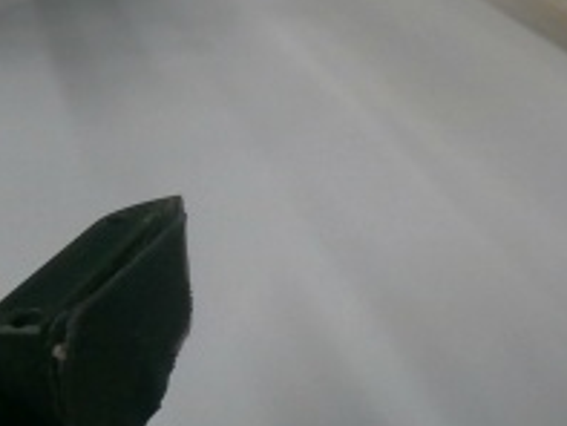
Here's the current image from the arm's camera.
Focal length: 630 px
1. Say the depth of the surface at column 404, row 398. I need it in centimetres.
16.4 cm
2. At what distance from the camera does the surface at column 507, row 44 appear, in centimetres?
27.7 cm
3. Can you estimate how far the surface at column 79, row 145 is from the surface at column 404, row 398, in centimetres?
17.4 cm
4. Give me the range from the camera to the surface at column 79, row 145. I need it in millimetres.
270 mm
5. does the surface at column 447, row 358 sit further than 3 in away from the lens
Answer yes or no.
yes
